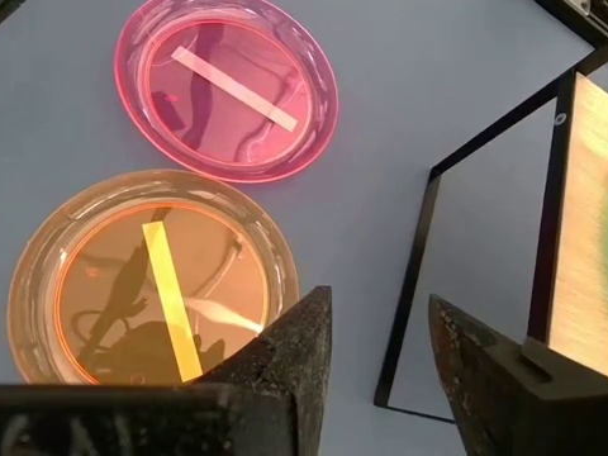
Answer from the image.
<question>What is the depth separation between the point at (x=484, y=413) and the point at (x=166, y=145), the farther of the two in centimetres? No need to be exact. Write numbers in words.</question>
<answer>Twenty centimetres</answer>
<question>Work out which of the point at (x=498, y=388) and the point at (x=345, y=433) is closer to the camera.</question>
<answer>The point at (x=498, y=388)</answer>
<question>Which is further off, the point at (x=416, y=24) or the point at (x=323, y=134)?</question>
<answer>The point at (x=416, y=24)</answer>
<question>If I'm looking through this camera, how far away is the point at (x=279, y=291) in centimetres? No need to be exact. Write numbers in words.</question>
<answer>Twenty-eight centimetres</answer>
